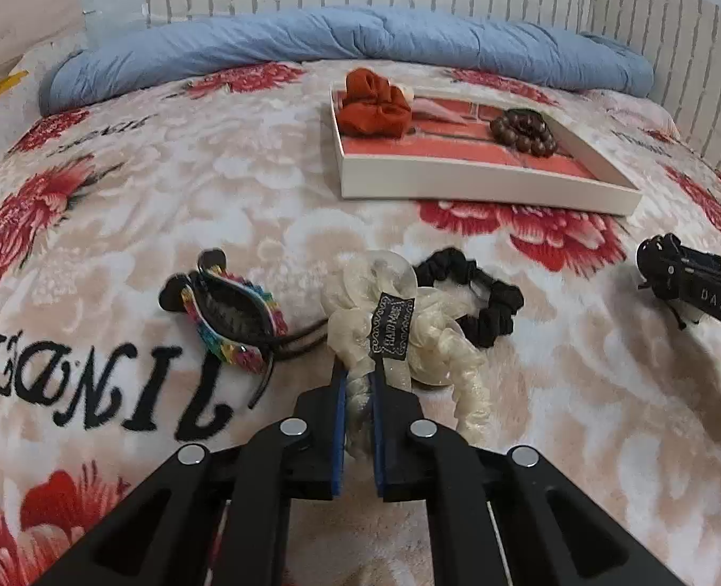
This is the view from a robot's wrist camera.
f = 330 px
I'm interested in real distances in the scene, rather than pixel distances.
Tell me the distance between the spot at pixel (416, 549) and the spot at pixel (114, 423).
~145 millimetres
By what amount is the spot at pixel (289, 262) deeper than the spot at pixel (416, 549)?
~97 millimetres
What distance is the spot at pixel (114, 423) from the camera at?
~116 millimetres
Camera distance of the spot at pixel (529, 291)?
~189 millimetres
Measure the spot at pixel (300, 483) to the spot at pixel (549, 145), straight line.
~427 millimetres
